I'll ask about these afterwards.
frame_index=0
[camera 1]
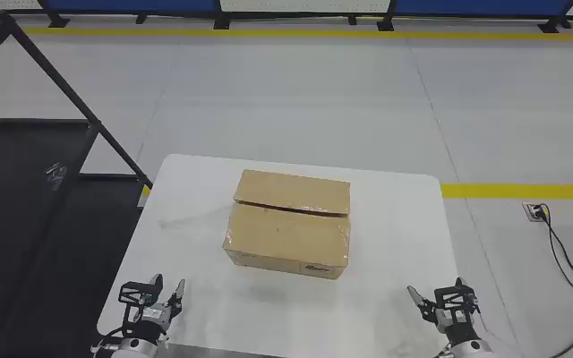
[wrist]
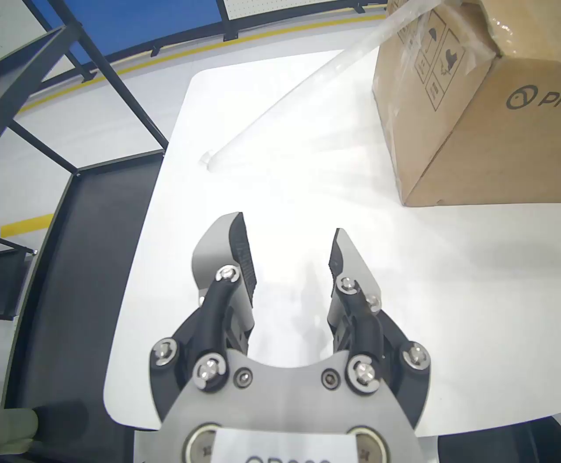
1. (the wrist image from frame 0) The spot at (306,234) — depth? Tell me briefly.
Roughly 25.1 centimeters from the viewpoint.
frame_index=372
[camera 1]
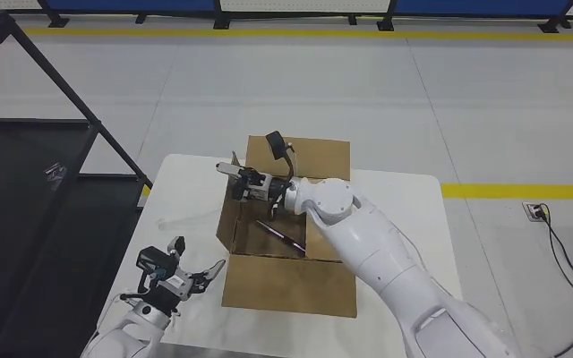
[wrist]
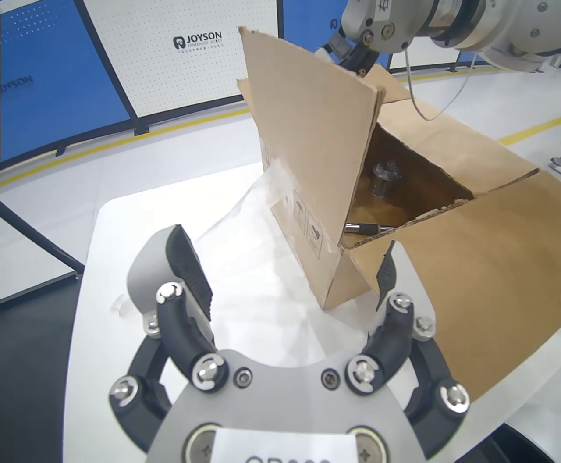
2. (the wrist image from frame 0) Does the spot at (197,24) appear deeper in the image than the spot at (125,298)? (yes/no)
Yes.
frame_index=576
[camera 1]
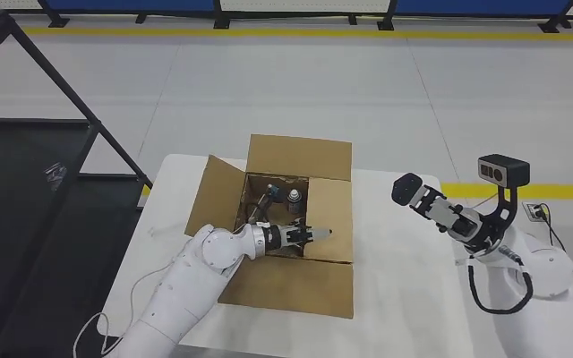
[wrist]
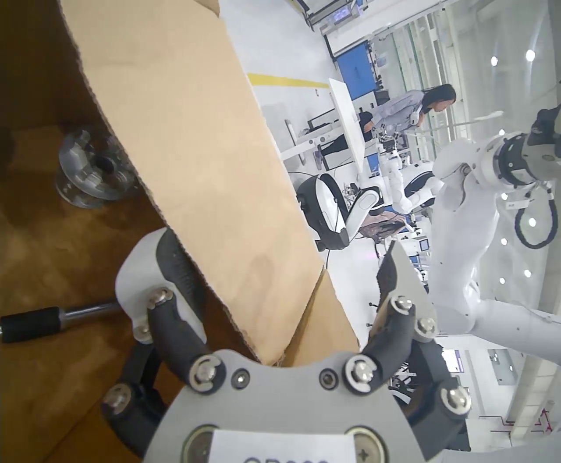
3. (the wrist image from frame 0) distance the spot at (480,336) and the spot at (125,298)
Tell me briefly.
About 37.9 centimeters, straight-line.
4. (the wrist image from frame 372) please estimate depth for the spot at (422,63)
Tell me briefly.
About 264.4 centimeters.
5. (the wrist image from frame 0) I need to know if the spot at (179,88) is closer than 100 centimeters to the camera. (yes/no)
No.
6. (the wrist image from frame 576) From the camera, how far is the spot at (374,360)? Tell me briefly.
About 6.6 centimeters from the camera.
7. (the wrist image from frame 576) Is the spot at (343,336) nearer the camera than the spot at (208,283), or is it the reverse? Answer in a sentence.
Pretty sure it's the spot at (208,283).
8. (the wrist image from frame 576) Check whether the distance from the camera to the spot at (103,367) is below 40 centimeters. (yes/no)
Yes.
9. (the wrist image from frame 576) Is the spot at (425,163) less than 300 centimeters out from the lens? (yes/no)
Yes.
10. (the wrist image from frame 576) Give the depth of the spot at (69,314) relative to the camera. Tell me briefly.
Maybe 14.5 centimeters.
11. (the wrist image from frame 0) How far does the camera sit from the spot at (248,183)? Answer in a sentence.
It's roughly 29.5 centimeters from the lens.
